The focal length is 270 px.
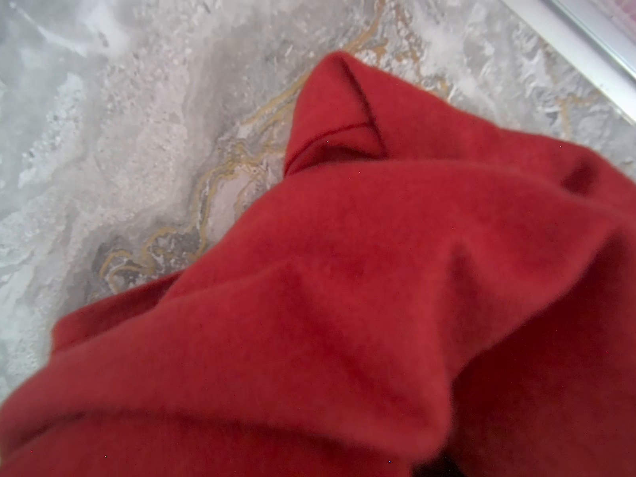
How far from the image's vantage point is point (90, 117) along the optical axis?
0.106 metres

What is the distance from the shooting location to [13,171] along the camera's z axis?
0.112m

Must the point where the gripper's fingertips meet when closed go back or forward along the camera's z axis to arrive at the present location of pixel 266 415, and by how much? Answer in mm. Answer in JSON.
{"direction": "back", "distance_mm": 48}

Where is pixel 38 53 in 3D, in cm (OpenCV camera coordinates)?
(-10.4, -6.5, 10.3)

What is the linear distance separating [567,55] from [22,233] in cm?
22.3

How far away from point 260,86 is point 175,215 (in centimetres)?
5.8

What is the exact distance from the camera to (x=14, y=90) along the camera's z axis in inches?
4.19

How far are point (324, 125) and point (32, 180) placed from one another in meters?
0.120

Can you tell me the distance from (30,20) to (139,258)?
0.089m

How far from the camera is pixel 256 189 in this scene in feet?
0.345

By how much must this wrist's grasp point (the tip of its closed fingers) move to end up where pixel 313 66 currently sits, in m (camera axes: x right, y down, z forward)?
(-0.005, -0.107, 0.001)

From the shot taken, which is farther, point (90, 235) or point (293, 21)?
point (90, 235)

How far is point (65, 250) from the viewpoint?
0.381 ft

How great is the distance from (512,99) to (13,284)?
21.2 centimetres

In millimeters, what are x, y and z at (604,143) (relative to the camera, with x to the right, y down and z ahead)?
(106, -33, 92)

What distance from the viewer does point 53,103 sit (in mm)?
106

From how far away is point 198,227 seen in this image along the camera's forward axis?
11.0cm

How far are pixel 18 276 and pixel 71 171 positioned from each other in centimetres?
5.0

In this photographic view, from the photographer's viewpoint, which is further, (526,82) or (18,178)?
(18,178)

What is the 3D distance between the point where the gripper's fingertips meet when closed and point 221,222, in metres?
0.070

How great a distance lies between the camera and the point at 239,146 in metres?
0.103

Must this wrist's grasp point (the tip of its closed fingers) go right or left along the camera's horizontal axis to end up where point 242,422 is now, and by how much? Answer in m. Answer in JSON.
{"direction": "left", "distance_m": 0.017}

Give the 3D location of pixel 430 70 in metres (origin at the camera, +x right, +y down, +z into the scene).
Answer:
(0.041, -0.057, 0.093)

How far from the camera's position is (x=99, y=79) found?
10.3 cm
